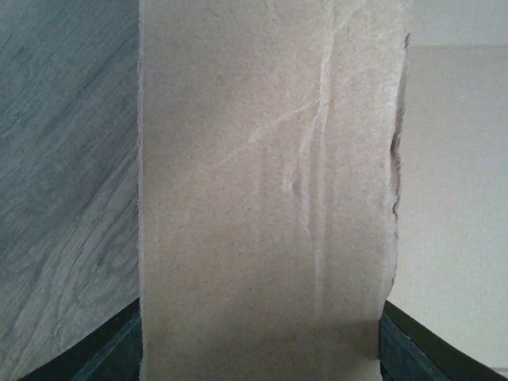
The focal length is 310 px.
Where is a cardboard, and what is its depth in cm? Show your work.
Pixel: (271, 114)
Opposite edges: (141, 190), (397, 190)
Size in pixels = 397 - 141 = 256 px
Real size: about 5.7 cm
Depth = focal length * real size / size in pixels = 310 * 5.7 / 256 = 6.9 cm
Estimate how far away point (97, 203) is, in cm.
25.8
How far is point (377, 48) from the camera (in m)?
0.067
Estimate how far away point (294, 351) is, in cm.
7.2
